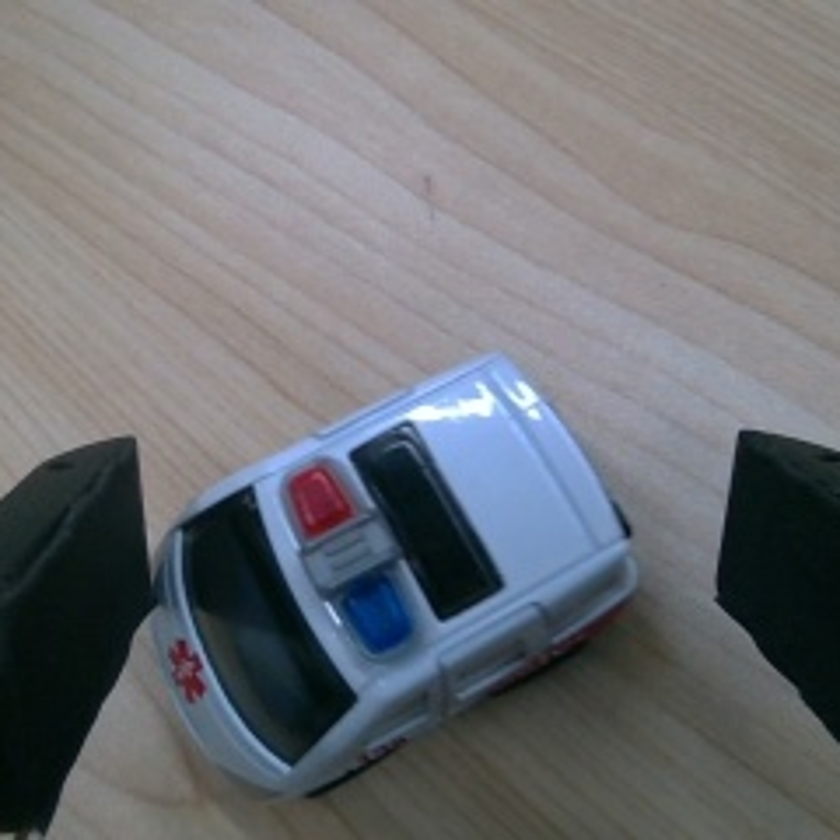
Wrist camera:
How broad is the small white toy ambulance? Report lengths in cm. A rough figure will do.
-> 4 cm
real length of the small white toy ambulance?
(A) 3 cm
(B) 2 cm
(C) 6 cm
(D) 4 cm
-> C
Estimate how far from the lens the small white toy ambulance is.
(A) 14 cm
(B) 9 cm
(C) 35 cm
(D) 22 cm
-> B
